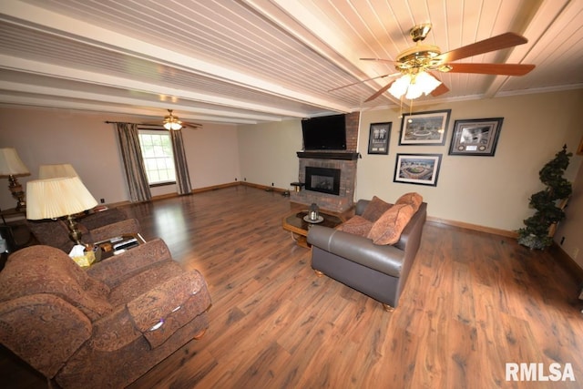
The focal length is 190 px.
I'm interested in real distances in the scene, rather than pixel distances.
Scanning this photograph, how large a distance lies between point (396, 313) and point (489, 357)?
63 cm

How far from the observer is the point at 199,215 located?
4348mm

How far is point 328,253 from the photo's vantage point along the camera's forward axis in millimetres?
2062

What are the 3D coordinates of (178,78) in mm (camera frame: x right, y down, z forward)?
(-1401, -1429, 2289)

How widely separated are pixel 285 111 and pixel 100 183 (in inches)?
200

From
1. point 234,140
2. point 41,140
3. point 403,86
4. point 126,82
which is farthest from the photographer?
point 234,140

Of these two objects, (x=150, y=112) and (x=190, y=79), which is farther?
(x=150, y=112)

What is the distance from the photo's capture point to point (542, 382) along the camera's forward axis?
129 cm

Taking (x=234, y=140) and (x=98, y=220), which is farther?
(x=234, y=140)

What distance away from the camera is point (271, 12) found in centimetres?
117

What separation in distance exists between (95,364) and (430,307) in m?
2.63

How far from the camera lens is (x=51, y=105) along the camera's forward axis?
3.21 m

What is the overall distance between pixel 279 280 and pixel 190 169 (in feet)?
18.0

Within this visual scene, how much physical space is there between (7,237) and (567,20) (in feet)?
19.6

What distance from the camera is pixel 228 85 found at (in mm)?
2508

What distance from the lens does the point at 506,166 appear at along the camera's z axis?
10.1 feet

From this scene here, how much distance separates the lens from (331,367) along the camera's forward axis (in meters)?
1.38

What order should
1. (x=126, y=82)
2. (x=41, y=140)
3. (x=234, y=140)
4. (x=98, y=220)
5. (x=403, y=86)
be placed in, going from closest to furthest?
(x=403, y=86)
(x=126, y=82)
(x=98, y=220)
(x=41, y=140)
(x=234, y=140)

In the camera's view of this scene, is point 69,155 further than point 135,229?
Yes

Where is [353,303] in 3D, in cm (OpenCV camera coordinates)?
(65, 113, 192)

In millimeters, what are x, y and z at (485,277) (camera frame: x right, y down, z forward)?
(2373, 1012, 2262)

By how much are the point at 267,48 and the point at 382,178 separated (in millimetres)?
3646

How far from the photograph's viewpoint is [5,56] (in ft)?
5.31
